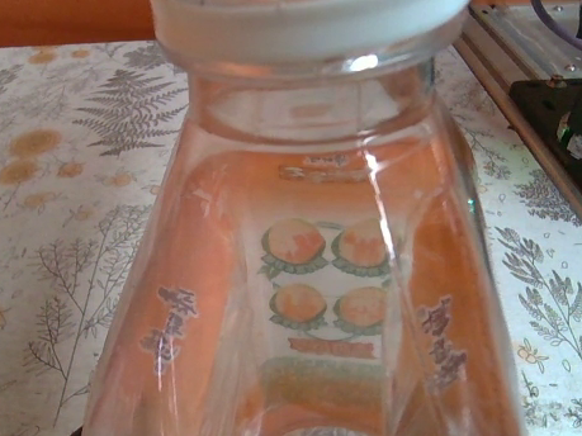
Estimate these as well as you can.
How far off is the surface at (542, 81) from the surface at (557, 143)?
I get 9.4 cm.
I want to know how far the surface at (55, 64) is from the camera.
Close to 50.0 cm.
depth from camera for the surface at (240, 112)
Approximately 37.4 cm.
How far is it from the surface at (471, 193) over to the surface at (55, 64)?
Close to 42.1 cm.
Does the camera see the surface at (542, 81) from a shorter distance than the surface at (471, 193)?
No
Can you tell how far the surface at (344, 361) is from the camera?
Its depth is about 22.6 cm.
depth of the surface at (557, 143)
Roughly 36.4 cm from the viewpoint.
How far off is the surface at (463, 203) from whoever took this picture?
I'd estimate 32.0 cm.
